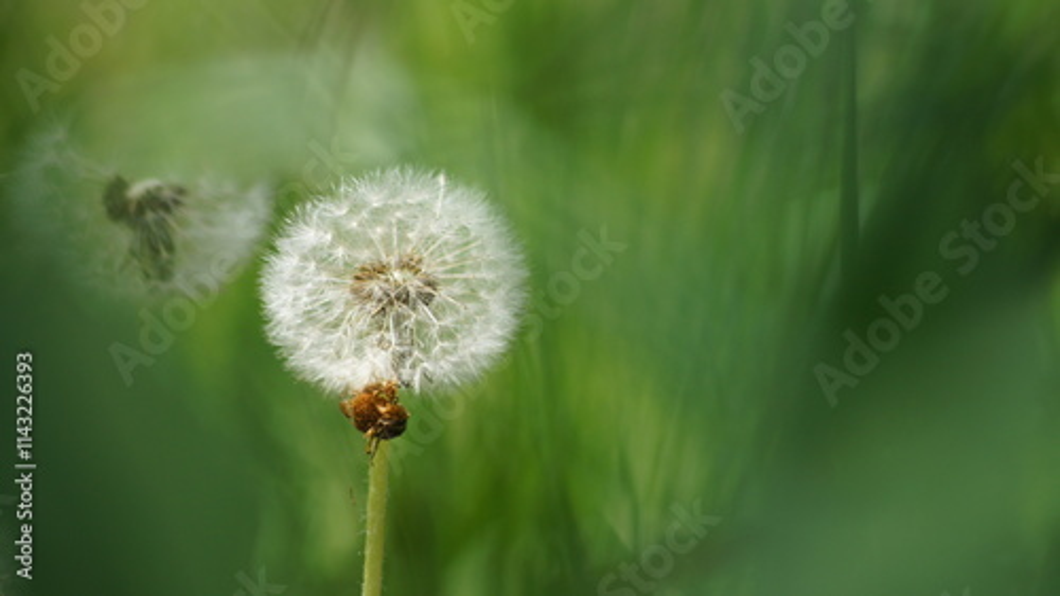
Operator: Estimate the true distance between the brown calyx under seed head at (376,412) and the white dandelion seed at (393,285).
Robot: 38 millimetres
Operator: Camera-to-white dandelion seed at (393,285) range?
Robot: 328 millimetres
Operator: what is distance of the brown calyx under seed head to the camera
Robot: 296 millimetres
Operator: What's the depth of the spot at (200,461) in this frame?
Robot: 363 millimetres
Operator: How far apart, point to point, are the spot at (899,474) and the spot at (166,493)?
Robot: 138 millimetres
